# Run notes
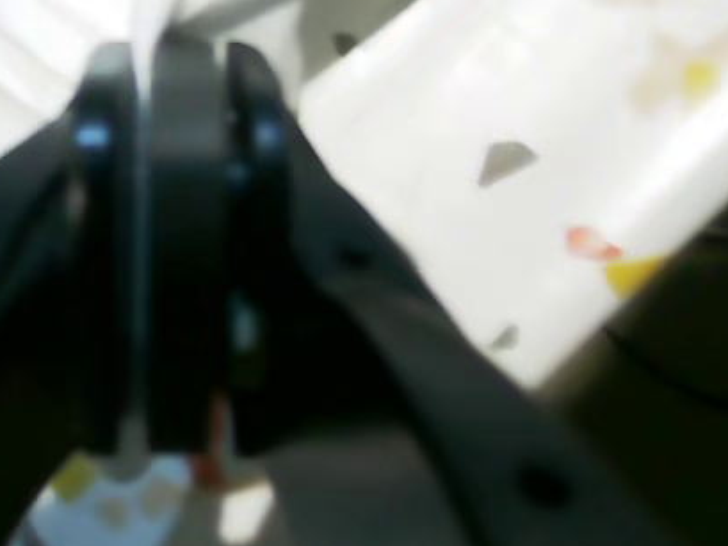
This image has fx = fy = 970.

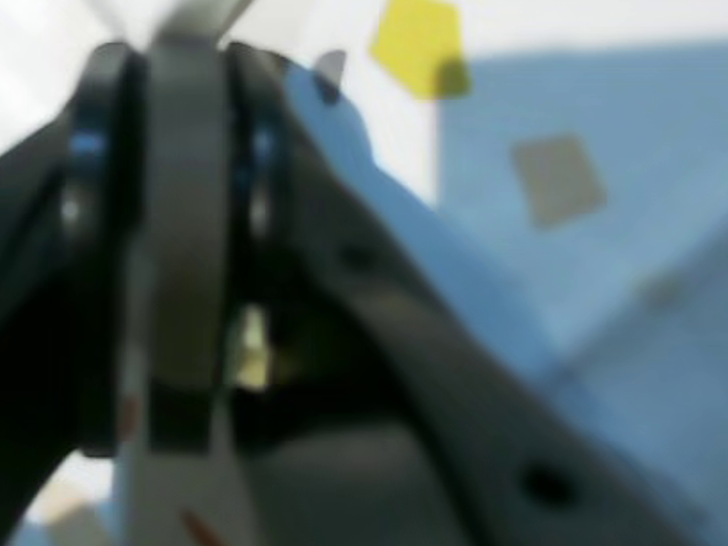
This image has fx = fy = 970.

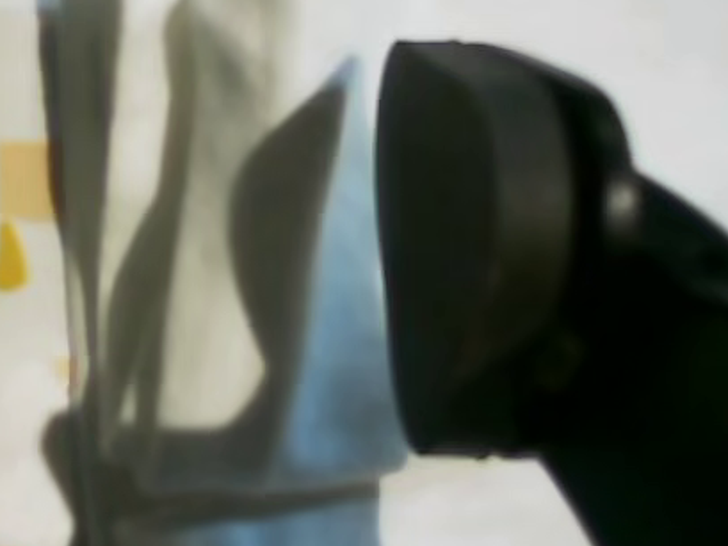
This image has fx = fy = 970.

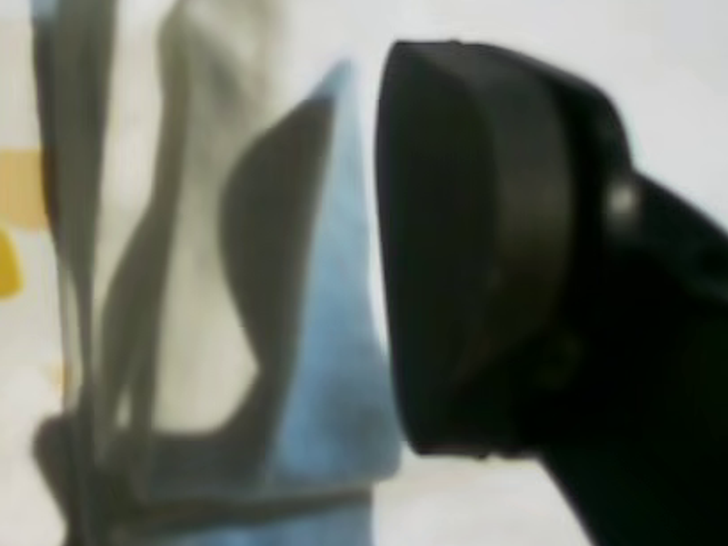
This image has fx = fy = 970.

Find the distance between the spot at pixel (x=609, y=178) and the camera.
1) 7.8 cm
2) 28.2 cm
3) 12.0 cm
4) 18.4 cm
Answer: 1
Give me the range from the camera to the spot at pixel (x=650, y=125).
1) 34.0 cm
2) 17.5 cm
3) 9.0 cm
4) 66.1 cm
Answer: 2
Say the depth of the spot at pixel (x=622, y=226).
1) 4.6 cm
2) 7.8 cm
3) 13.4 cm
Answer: 2
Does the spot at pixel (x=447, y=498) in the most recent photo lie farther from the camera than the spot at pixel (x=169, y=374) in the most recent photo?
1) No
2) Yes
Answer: 2
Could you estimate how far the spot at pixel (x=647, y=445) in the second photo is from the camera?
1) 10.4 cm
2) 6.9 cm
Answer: 1
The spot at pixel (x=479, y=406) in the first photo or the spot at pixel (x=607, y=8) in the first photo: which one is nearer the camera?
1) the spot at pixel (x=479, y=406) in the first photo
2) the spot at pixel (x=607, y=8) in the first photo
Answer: 1
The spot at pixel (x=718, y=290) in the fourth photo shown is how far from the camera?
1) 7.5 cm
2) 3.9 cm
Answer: 1
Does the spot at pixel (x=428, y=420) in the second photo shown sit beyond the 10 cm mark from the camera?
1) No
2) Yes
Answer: 1
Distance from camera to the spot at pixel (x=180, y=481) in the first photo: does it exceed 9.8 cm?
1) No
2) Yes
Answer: 2
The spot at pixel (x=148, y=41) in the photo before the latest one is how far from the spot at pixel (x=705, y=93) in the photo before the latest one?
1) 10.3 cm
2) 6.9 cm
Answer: 1
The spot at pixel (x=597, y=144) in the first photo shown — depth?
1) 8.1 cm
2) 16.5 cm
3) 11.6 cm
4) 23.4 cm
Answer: 2
